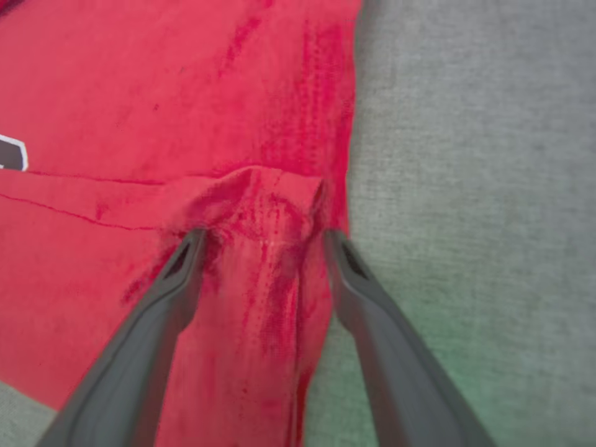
> Of the spot at pixel (149, 79) and the spot at pixel (187, 303), which lies nearer to the camera?
the spot at pixel (187, 303)
> How far does the camera sit from the spot at pixel (35, 352) in cm?
~10.5 cm
> Using depth, how far is the spot at pixel (50, 266) from the spot at pixel (187, 423) in cm?
~8.2 cm
> depth from camera for the spot at pixel (169, 164)
Give it in cm.
~11.4 cm
> Distance of the spot at pixel (407, 199) from the lens in cm?
~10.3 cm
> How far is the spot at pixel (50, 266) from where the picture was taken in cm?
~11.0 cm
